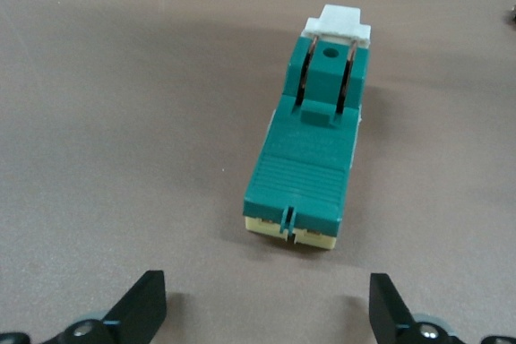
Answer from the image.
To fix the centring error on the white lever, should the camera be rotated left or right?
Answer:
Right
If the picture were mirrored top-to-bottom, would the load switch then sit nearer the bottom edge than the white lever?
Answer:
No
